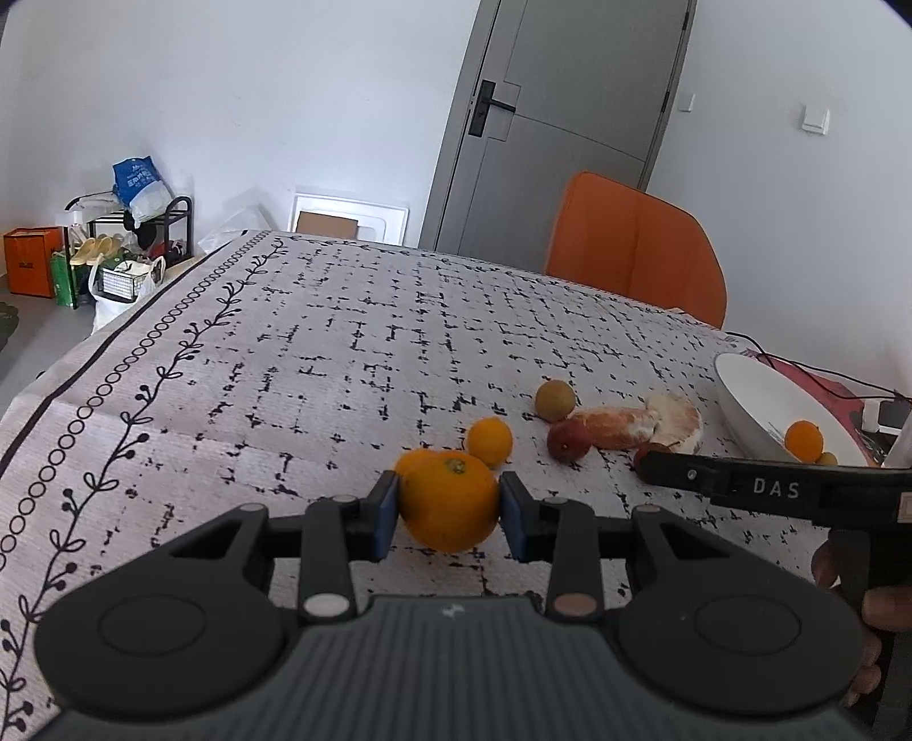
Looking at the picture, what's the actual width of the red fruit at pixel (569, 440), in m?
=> About 0.024 metres across.
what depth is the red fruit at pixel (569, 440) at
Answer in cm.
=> It's roughly 22.3 centimetres from the lens.
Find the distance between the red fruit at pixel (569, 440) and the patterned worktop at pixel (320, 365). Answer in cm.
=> Approximately 15.0 centimetres.
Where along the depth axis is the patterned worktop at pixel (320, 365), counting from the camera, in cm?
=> It's about 24.5 centimetres away.
